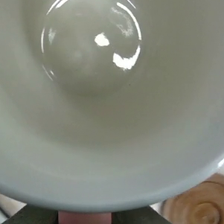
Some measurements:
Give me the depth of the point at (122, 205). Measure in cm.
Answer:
7.4 cm
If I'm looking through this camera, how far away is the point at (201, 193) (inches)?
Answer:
15.4 in
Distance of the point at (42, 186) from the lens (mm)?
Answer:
77 mm
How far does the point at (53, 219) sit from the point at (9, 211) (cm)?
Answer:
32.4 cm
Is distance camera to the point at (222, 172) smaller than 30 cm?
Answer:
No
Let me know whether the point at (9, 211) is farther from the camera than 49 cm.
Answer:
No
